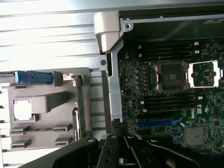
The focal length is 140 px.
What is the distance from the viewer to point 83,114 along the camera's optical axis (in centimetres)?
33.7

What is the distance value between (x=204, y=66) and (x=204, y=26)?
12.7 cm

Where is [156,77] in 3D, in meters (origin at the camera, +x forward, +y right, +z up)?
(0.350, 0.114, 0.022)

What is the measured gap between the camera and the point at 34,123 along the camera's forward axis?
36.3 cm

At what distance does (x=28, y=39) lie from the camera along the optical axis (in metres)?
0.36

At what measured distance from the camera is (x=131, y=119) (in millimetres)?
356

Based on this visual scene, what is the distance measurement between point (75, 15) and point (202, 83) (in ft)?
1.24

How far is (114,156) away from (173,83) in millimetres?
320

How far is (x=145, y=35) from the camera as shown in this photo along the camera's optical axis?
0.30 m

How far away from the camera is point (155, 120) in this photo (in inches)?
14.03

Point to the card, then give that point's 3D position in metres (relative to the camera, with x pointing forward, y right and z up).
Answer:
(80, 112), at (0.300, -0.068, -0.058)

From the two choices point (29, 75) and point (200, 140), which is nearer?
point (29, 75)

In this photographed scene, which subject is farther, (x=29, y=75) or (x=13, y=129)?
(x=13, y=129)

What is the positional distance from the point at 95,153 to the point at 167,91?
302mm

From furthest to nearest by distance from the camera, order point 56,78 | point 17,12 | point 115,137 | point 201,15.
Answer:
1. point 17,12
2. point 56,78
3. point 201,15
4. point 115,137

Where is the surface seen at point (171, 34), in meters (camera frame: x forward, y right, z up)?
(0.308, 0.134, 0.116)

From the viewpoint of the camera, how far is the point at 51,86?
0.34 m

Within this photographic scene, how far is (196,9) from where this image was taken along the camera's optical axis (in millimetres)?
203
